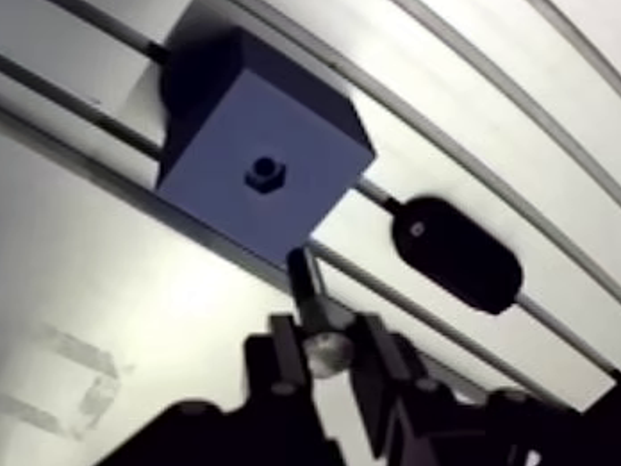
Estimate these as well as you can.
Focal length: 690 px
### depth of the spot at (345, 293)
442 millimeters

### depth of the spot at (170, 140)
351 millimeters

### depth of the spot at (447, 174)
403 millimeters

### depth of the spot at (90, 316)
418 millimeters

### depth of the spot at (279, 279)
427 millimeters

